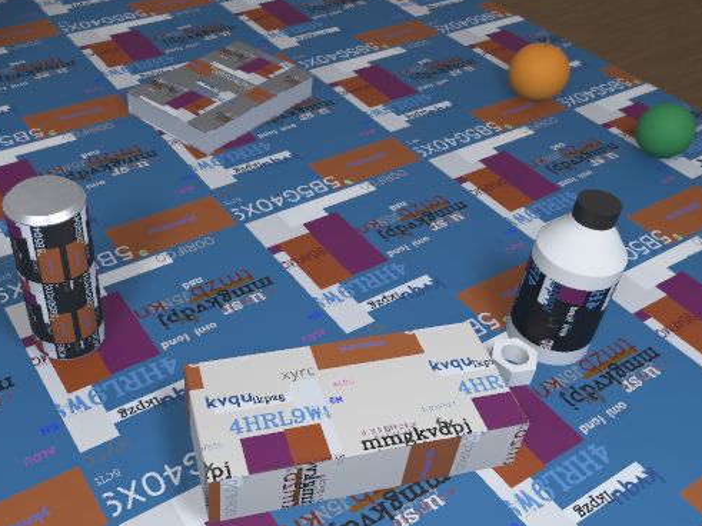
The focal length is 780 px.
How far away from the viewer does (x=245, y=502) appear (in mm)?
470

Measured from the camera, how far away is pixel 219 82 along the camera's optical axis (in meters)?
0.839

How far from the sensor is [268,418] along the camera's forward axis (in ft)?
1.587

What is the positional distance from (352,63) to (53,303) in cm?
56.0

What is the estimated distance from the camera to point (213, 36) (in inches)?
38.67

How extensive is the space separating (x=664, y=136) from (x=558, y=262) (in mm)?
340

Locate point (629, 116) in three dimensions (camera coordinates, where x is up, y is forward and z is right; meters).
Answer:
(0.167, 0.923, 0.316)

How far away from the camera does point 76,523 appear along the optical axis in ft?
1.516

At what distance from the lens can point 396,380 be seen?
52.0 cm

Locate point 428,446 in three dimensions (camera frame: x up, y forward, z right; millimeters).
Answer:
(-115, 490, 48)

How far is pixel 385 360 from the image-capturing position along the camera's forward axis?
0.532 m

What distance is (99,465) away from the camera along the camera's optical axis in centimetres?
49.5

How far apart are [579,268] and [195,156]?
15.76 inches

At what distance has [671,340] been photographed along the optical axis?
0.647 m

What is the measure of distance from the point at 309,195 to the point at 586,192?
0.276 metres

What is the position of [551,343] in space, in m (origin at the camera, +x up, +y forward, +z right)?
(-0.061, 0.598, 0.149)
